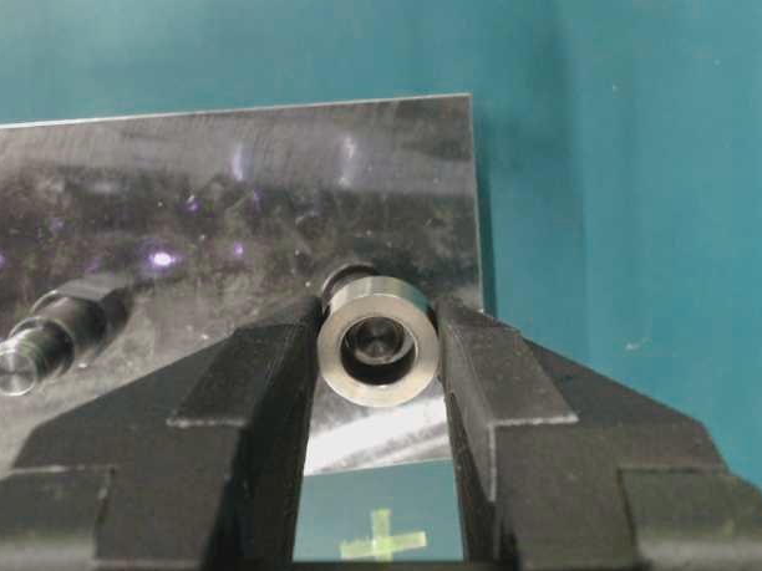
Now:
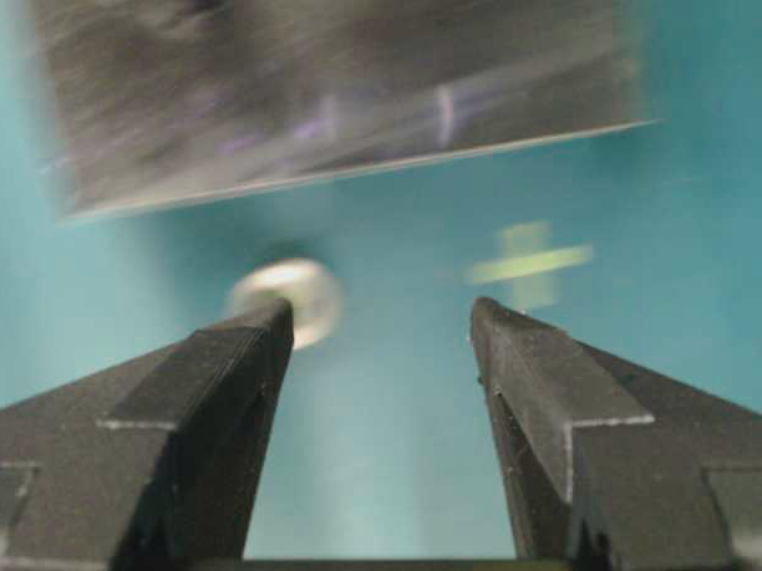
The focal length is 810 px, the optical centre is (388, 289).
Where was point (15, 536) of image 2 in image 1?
on the gripper
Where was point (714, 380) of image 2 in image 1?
out of view
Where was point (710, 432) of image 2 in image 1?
on the gripper
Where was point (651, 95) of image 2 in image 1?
hidden
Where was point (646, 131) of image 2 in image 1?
hidden
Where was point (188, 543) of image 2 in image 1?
on the gripper
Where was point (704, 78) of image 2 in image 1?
hidden
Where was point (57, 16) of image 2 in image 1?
out of view
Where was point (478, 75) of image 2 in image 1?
hidden
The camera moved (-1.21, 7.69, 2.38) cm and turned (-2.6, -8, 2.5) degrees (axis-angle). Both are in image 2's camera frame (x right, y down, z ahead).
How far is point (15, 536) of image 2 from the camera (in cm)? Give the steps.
In image 1: it moves with the camera, so can't triangulate
Estimated depth ≈ 7.9 cm
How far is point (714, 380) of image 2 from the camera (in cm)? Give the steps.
In image 1: out of view, so can't triangulate
Estimated depth ≈ 24.0 cm
